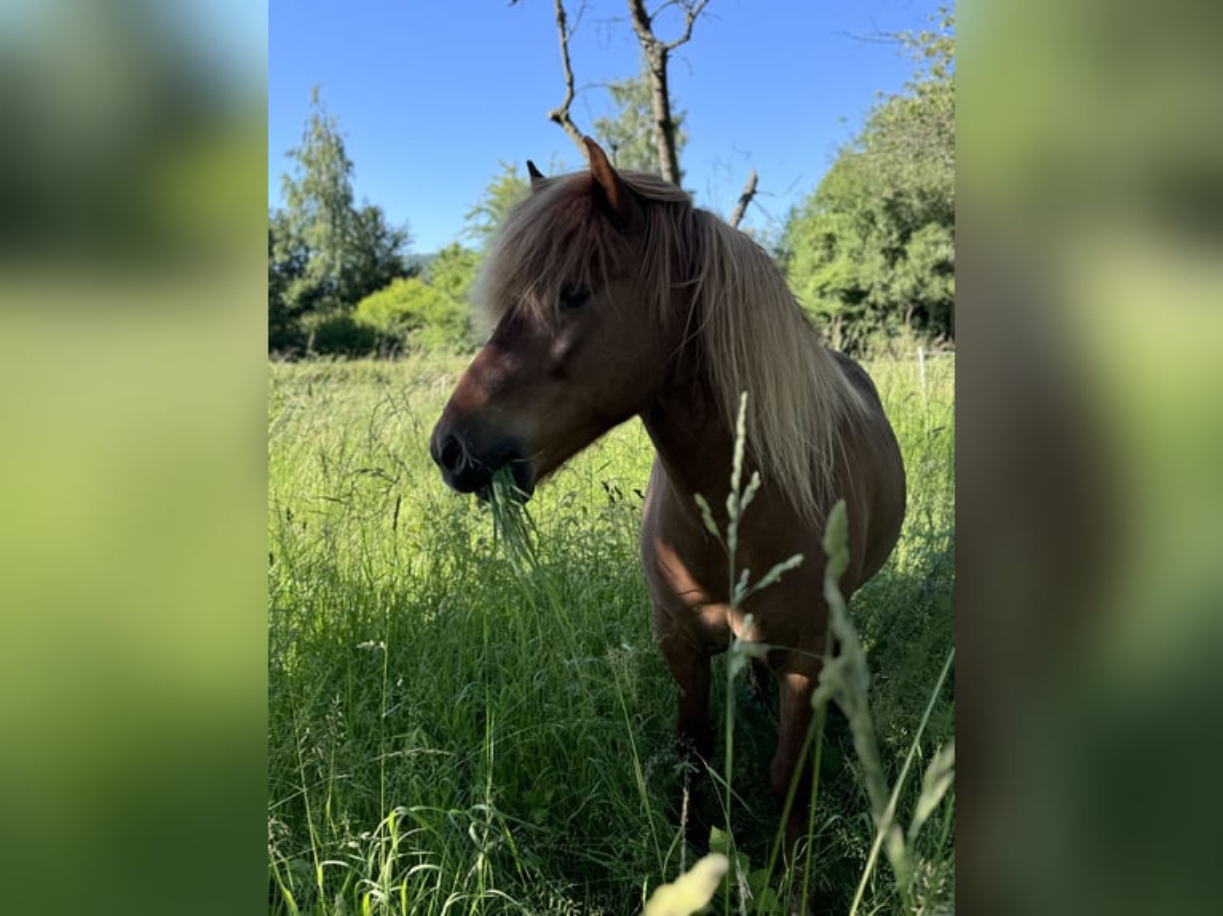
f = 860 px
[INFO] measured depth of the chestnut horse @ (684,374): 5.2ft
